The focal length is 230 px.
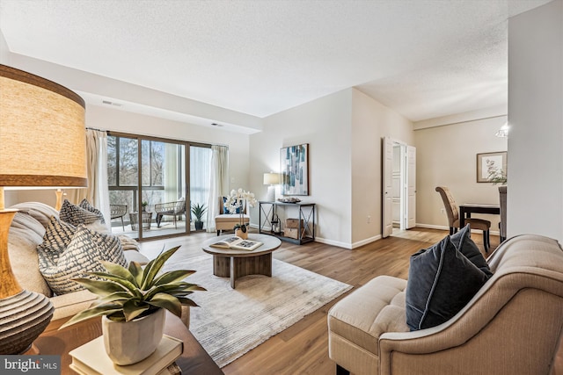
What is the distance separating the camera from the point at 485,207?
3820 millimetres

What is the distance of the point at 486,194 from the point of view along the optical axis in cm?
512

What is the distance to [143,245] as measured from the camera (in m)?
4.32

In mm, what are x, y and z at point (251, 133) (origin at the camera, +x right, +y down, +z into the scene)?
(-797, -1409, 6086)

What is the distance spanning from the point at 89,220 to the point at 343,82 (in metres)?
3.85

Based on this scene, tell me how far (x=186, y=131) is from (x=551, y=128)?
5462mm

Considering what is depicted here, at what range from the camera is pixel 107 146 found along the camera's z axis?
421 centimetres

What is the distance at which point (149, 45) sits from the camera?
272 cm

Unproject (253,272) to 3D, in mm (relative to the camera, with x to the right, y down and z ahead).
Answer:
(-323, 993, 2697)

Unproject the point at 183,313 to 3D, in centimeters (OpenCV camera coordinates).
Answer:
(-51, 66, 121)

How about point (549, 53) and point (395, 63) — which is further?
point (395, 63)

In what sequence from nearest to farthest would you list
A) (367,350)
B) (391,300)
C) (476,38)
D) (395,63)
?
(367,350)
(391,300)
(476,38)
(395,63)

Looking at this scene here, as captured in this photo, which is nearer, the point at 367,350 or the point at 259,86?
the point at 367,350

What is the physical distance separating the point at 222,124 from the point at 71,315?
4.65 metres

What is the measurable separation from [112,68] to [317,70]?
2.92 metres

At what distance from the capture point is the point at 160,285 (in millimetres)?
653

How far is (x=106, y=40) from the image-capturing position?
2.63 metres

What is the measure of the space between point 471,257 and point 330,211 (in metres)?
3.18

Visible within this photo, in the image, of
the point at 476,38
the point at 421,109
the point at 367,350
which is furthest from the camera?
the point at 421,109

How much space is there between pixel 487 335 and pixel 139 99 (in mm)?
4774

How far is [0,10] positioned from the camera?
85.0 inches

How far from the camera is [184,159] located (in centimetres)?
519

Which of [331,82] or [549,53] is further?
[331,82]
